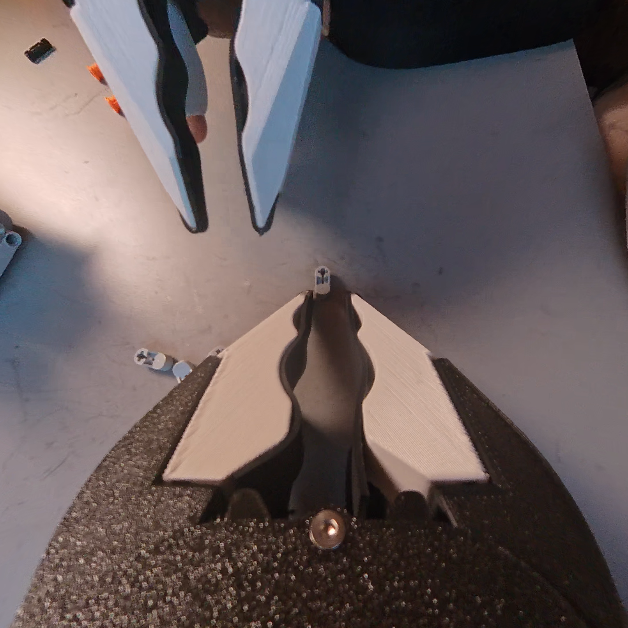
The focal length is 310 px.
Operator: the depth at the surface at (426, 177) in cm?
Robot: 17 centimetres
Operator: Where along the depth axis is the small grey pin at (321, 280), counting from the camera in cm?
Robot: 16 centimetres
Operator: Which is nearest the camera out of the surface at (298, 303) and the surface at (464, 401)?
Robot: the surface at (464, 401)
